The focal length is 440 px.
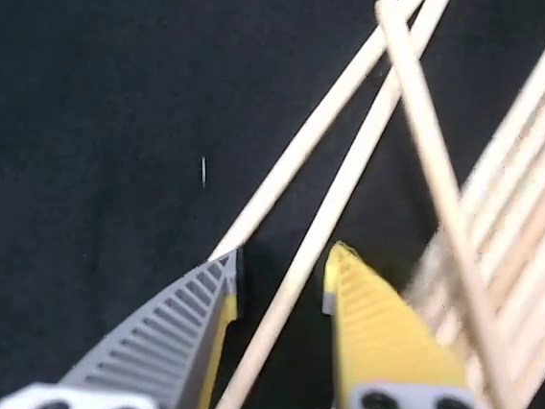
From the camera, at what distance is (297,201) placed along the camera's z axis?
0.155 metres

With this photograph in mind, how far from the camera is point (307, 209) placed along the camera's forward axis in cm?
15.5

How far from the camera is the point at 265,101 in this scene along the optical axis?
15.2cm

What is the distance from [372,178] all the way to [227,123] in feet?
0.178

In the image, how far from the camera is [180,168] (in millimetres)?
156

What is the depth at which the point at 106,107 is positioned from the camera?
6.05 inches

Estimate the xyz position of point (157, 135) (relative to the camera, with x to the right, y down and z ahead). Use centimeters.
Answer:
(-4.1, -2.5, 15.5)

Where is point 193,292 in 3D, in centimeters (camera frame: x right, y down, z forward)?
(-2.0, 2.2, 11.2)

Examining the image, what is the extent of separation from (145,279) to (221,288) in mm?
56

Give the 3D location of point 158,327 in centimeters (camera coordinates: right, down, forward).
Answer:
(-2.5, 2.7, 9.7)

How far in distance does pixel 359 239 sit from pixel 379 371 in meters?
0.074

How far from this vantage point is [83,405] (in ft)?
0.238

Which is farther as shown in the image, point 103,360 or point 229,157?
point 229,157

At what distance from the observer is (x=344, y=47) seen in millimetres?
149

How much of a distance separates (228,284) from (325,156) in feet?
0.194

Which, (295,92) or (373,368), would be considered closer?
(373,368)

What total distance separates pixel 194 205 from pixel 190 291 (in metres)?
0.051

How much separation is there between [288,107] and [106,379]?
10.3 cm

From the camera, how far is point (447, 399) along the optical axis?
0.077 meters

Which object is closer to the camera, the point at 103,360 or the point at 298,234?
the point at 103,360

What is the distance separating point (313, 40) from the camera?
5.88 inches
